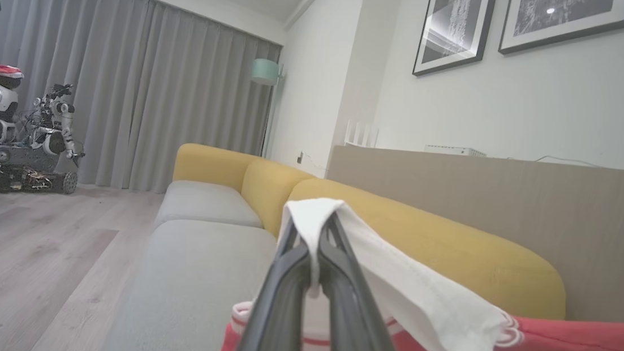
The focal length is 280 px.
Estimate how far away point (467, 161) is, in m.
0.910
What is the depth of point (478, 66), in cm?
121.8
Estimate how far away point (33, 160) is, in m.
2.269
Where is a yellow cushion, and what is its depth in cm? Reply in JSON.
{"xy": [486, 262], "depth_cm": 52.8}
